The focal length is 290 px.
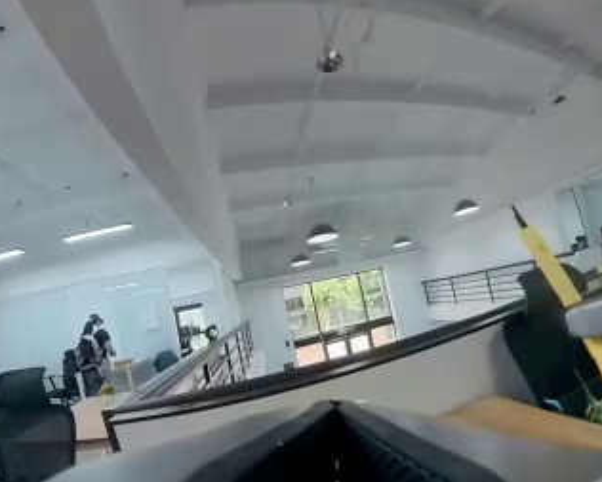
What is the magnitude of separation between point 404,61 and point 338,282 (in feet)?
14.697

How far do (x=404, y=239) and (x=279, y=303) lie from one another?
326.8 cm

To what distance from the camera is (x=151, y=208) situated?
5.318 meters

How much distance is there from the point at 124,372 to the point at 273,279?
3.617 m

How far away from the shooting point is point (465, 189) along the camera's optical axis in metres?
6.206

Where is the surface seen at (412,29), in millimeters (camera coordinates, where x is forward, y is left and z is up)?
(2711, -1160, 2404)

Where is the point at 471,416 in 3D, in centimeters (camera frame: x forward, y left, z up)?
(73.1, -54.4, -57.0)

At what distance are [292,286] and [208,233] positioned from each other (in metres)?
3.464

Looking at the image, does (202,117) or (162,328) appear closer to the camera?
(202,117)

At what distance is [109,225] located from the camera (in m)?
4.305

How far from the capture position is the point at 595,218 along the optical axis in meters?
4.638

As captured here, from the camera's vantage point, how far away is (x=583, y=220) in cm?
478.3

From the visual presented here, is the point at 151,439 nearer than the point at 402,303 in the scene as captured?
Yes

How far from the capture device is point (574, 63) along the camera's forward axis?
2.737m

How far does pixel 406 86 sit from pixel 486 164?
343.8 centimetres

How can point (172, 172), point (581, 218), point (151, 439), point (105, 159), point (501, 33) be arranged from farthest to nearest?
point (581, 218)
point (105, 159)
point (501, 33)
point (172, 172)
point (151, 439)

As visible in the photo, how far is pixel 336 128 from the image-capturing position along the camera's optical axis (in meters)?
4.504

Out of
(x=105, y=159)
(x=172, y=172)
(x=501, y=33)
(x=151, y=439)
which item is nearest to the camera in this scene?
(x=151, y=439)

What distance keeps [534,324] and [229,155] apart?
4.689 meters

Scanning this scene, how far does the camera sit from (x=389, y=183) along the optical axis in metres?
6.272

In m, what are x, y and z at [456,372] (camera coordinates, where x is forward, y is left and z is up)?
(0.866, -0.547, -0.468)

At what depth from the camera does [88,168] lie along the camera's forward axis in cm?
383.8

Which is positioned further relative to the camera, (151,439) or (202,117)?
(202,117)
